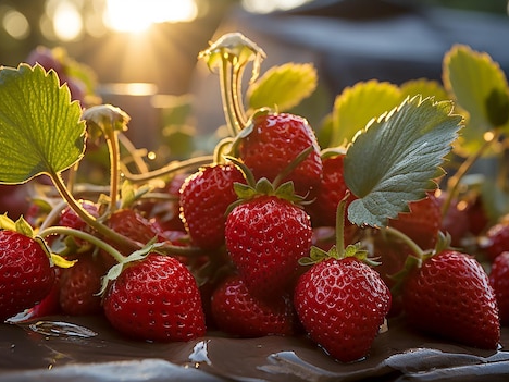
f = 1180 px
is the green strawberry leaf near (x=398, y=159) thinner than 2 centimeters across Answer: no
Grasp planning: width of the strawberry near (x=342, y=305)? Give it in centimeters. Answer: Best guess: 3.3 centimeters.
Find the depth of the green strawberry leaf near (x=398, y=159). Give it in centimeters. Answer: Depth: 41.8 centimeters.
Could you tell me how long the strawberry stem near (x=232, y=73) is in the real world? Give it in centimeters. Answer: Roughly 4.0 centimeters.
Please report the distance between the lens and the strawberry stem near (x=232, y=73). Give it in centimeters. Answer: Depth: 46.9 centimeters.
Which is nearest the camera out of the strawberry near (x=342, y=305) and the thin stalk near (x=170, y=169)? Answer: The strawberry sits closer.
